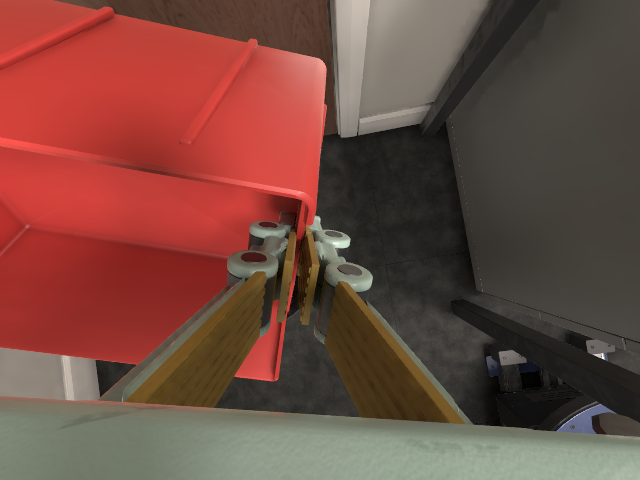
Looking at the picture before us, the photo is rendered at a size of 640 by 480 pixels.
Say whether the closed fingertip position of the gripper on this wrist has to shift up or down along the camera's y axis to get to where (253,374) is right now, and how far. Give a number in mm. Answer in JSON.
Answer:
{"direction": "down", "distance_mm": 104}

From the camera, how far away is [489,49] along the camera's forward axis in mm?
497

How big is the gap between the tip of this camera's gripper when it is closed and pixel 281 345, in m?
0.094

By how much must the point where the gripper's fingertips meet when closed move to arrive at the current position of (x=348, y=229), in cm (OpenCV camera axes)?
(10.4, -3.5, 70.4)

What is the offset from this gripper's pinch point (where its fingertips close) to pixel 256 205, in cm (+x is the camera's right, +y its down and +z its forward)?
(-3.5, -2.9, 3.2)

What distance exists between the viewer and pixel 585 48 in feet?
1.290

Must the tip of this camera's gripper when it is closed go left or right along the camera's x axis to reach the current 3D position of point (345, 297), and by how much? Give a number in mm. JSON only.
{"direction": "right", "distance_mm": 25}

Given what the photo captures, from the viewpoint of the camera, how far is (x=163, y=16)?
1.325ft

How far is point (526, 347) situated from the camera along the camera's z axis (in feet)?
1.668

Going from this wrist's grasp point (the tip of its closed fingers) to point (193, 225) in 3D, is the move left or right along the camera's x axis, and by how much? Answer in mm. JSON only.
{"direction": "left", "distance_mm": 95}

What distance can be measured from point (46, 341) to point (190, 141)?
9.49 inches

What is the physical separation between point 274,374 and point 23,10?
0.247 m

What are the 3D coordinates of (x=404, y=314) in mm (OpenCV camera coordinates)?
(256, 225, 882)

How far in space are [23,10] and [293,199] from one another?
0.525 ft

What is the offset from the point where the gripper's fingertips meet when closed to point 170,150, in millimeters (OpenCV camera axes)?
(-26, -27, -119)

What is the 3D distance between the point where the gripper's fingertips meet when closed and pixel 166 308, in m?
0.138

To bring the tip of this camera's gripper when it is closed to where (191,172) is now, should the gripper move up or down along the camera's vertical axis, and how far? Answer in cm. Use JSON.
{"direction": "up", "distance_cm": 2.0}

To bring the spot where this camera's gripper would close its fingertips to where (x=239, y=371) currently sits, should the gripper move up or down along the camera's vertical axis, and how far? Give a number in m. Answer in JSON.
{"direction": "down", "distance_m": 0.101}

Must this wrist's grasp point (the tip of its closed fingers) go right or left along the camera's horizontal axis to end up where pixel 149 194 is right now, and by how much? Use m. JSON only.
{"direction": "left", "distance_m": 0.119}

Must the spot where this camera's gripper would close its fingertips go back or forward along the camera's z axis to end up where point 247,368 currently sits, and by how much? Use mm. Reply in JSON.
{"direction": "forward", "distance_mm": 32}
